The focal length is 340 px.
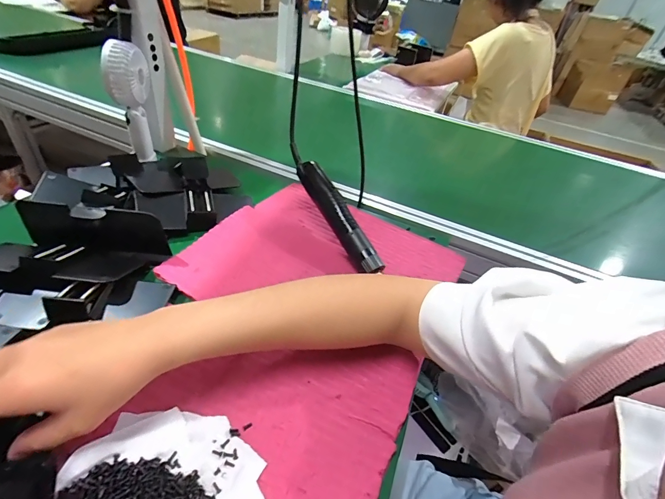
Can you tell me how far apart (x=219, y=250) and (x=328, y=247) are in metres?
0.153

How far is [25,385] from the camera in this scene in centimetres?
20.5

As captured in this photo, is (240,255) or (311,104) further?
(311,104)

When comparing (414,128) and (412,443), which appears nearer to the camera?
(412,443)

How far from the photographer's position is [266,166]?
0.675 m

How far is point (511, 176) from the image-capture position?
115.5 centimetres

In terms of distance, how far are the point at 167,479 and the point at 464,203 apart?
126.5 centimetres

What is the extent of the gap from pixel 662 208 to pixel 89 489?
1.667 metres

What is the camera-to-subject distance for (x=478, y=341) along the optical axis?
0.858 feet

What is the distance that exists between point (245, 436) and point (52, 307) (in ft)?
0.752

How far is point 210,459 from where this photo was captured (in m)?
0.269

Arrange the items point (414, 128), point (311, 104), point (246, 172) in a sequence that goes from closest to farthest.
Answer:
point (246, 172)
point (414, 128)
point (311, 104)

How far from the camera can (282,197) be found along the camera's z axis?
0.575 metres

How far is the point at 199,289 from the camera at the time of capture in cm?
40.2

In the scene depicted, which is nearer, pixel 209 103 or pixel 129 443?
pixel 129 443

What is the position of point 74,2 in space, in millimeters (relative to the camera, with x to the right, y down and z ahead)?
(-1145, -1095, 1489)

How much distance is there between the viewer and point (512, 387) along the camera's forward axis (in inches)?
10.00

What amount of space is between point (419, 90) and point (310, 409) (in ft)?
3.880

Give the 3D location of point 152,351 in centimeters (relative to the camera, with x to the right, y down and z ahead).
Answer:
(-12.9, 7.3, 24.3)

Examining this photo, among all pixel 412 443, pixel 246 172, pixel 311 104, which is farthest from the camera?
pixel 311 104

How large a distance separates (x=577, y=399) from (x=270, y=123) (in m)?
1.475

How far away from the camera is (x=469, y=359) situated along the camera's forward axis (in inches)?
10.79

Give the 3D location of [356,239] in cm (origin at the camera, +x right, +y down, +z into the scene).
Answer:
(3.2, -1.3, 45.9)
